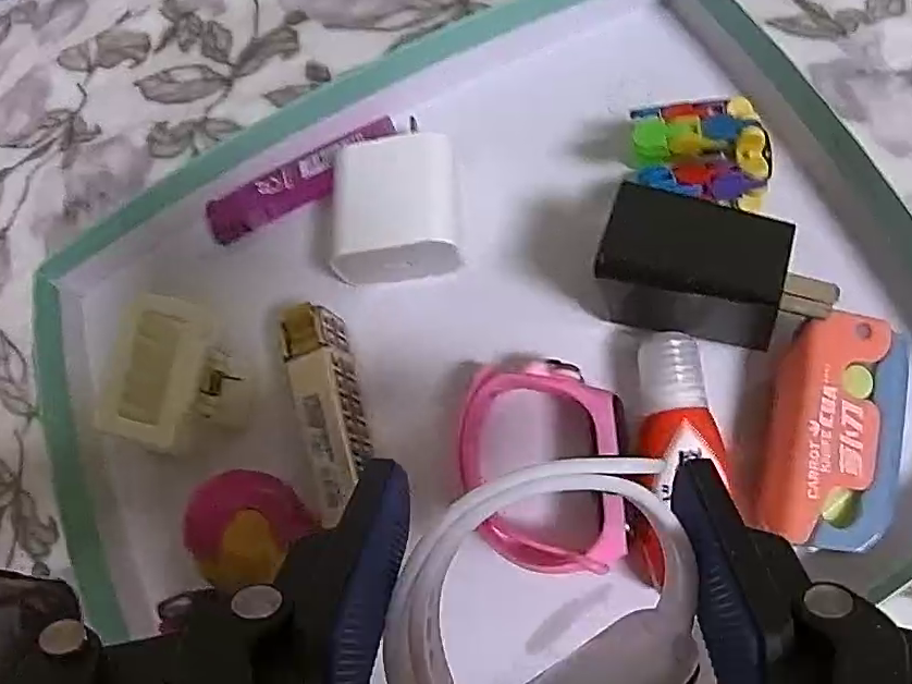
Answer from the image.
Q: The white charger @ (394, 202): how wide?
a: 4.1 centimeters
b: 8.8 centimeters
A: a
